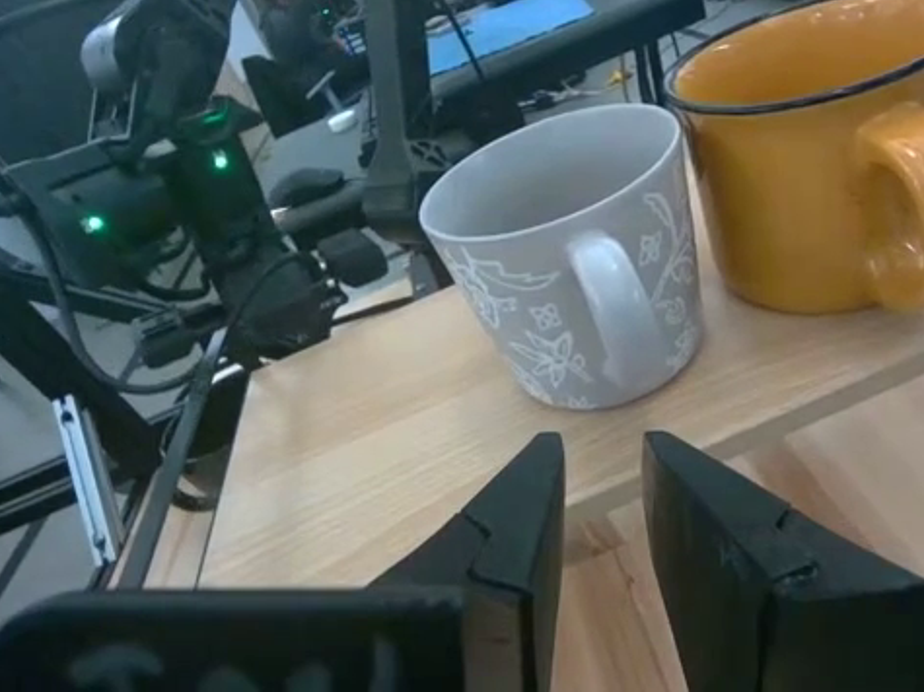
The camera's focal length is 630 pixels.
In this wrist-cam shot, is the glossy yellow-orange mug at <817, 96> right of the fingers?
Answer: Yes
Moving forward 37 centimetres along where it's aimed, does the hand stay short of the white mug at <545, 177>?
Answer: No
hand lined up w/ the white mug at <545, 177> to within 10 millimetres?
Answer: No
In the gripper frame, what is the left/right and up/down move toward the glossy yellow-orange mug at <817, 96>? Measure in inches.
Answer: Move the gripper 3.0 inches to the right and 2.4 inches up.
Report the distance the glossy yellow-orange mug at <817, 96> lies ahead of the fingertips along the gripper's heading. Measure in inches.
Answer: Roughly 4.5 inches ahead of the tips.
